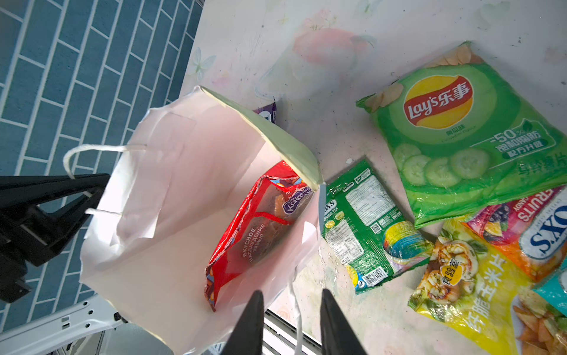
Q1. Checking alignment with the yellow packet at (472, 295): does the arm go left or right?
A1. right

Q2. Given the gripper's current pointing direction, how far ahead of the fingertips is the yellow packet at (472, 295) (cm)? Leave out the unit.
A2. 10.3

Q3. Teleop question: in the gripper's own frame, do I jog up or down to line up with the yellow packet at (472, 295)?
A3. down

